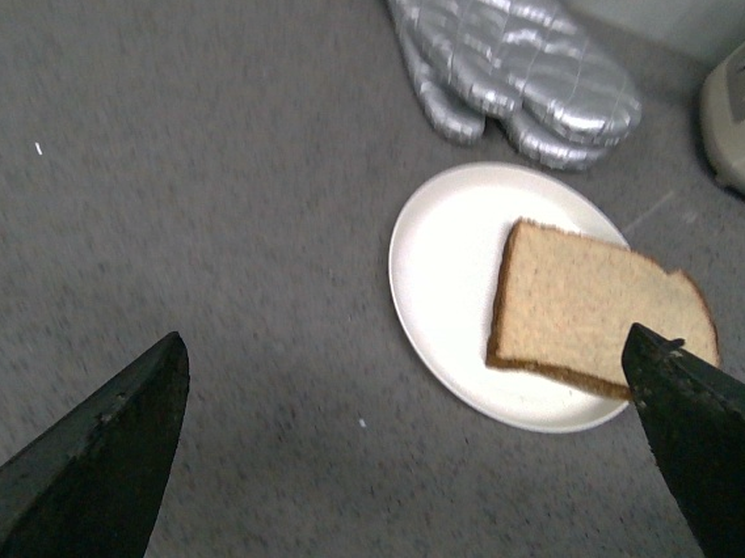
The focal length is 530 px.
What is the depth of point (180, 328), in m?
0.293
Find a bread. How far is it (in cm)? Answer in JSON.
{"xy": [588, 309], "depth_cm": 33.2}
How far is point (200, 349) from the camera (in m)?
0.290
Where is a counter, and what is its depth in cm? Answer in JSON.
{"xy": [169, 126], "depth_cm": 36.3}
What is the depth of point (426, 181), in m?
0.391
